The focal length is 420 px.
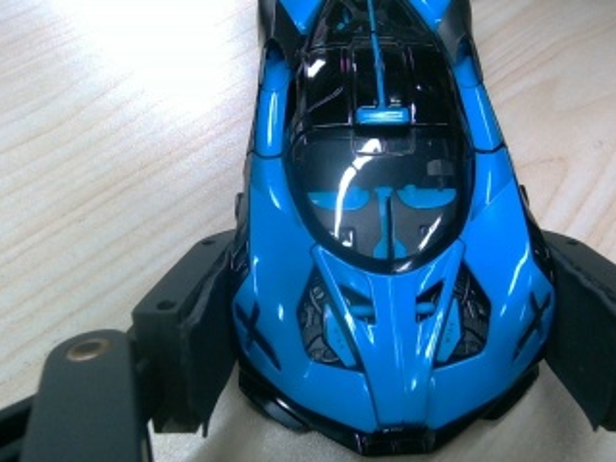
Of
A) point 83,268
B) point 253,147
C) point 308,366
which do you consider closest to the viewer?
point 308,366

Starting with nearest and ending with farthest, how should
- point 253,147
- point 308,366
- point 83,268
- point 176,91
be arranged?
1. point 308,366
2. point 253,147
3. point 83,268
4. point 176,91

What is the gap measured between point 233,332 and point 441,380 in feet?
0.13

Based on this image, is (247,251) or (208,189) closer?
(247,251)

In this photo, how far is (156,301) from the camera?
6.8 cm

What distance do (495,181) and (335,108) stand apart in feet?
0.12

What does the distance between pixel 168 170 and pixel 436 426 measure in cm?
10.5

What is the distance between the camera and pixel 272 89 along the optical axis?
99mm

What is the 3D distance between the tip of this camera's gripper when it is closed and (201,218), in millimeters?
53

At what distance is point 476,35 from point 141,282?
149mm

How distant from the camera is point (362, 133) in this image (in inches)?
3.33

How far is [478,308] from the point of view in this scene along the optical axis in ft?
0.24

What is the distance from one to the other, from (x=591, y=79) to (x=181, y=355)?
0.16m

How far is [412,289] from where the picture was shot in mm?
75

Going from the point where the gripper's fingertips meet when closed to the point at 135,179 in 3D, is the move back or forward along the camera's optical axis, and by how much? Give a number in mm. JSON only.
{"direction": "forward", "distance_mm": 21}

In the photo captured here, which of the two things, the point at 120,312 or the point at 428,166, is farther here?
the point at 120,312

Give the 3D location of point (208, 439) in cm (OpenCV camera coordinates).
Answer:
(-2.2, 4.7, 9.5)

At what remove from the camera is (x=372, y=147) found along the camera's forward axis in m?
0.08

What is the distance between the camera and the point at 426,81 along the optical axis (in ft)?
0.29

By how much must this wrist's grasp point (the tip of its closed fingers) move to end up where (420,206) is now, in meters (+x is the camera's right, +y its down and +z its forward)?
(0.003, -0.012, -0.031)

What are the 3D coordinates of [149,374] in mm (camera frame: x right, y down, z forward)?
(-24, 22, 65)

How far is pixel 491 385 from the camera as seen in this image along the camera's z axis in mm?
71

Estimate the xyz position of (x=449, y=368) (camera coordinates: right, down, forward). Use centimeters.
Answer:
(2.5, 2.4, 7.1)

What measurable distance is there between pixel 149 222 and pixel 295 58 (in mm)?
63

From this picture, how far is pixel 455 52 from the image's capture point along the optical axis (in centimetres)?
10.1

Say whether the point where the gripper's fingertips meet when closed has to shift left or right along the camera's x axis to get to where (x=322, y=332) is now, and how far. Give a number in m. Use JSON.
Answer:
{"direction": "left", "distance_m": 0.017}

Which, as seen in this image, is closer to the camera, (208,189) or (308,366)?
(308,366)
